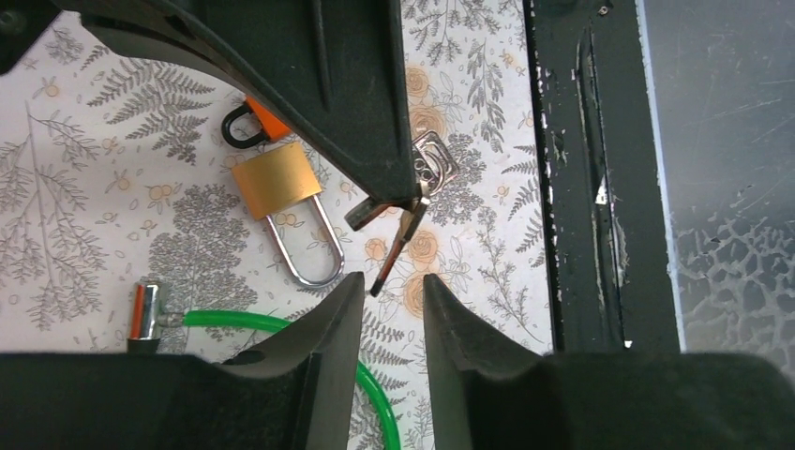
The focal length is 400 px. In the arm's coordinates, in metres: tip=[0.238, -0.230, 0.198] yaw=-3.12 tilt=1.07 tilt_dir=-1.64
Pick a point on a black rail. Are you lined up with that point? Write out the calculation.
Black rail: pixel (600, 187)
Going straight down, the gripper lands at: (359, 294)
Offset right in the picture ≈ 0.226 m
Offset up in the picture ≈ 0.101 m
Picture right, in the arm's axes = (cos(yaw), sin(yaw)) = (cos(-3.12), sin(-3.12)) = (-1.000, -0.022)
Picture up, in the arm's axes = (-sin(yaw), cos(yaw)) = (0.022, -1.000)
Move = offset right * picture right + offset up * picture up = 0.226 * (-1.000, -0.022) + 0.101 * (0.022, -1.000) = (-0.224, -0.106) m
New position = tip + move = (0.238, -0.230) + (-0.224, -0.106) = (0.014, -0.336) m
Length of the move = sqrt((-0.224)^2 + (-0.106)^2) = 0.248 m
Lined up (within 0.02 m)? 0.248 >= 0.02, so no
